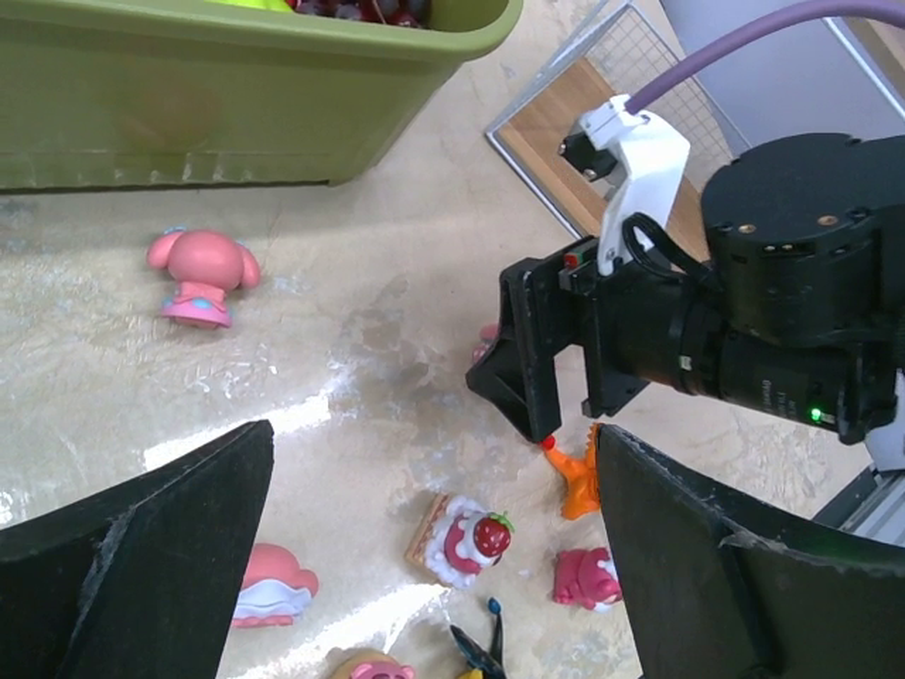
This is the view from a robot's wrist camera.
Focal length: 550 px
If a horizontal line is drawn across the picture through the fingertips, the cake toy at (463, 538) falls below it.
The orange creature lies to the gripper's right.
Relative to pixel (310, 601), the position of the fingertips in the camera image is higher.
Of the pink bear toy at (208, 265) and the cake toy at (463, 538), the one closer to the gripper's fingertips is the cake toy.
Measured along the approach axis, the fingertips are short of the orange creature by 0.101 meters.
